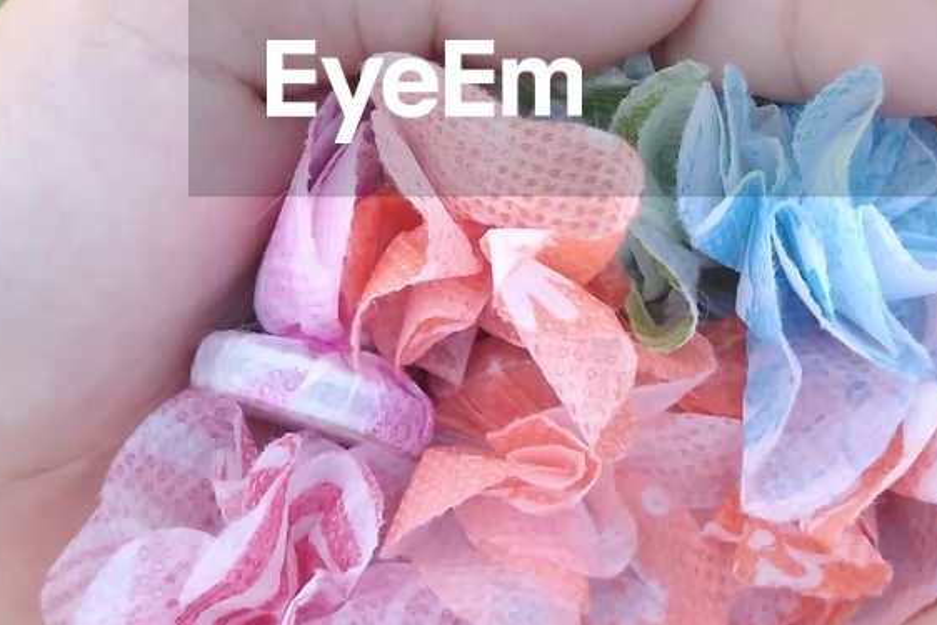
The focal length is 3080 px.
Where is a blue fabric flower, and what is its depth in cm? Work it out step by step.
Location: (814, 260)
Edge pixels: (669, 69), (911, 392)
Span in the image = sqrt((911 - 669)**2 + (392 - 69)**2) = 404 px
Actual span ~ 4.5 cm
Depth = focal length * actual span / span in the image = 3080 * 4.5 / 404 = 34.3 cm
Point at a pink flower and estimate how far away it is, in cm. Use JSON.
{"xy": [244, 595], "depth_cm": 33.9}
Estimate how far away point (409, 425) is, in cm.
35.4
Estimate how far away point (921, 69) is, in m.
0.36
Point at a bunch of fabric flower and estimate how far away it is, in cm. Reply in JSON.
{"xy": [574, 419], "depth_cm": 33.9}
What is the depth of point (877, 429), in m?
0.34
